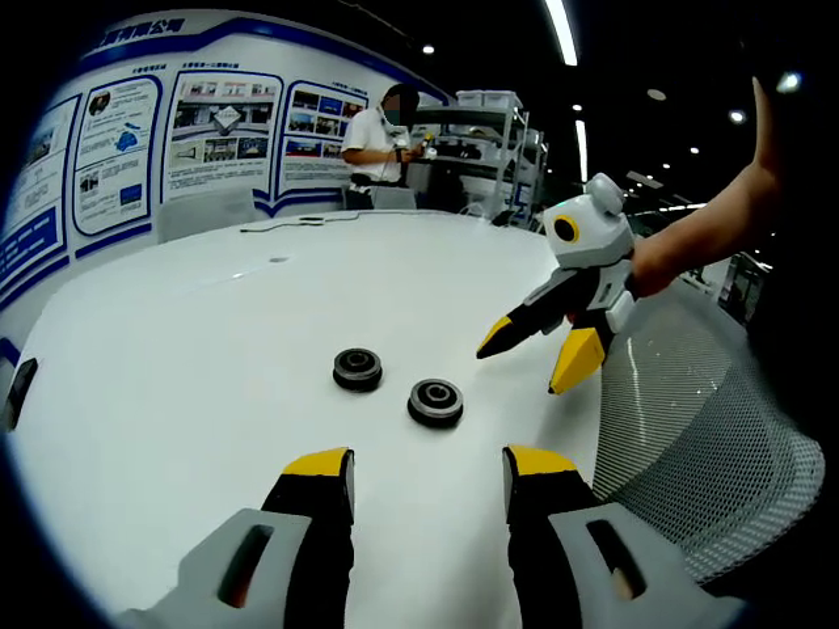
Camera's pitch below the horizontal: 27 degrees
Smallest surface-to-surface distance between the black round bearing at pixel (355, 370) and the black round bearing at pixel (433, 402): 3.5 centimetres
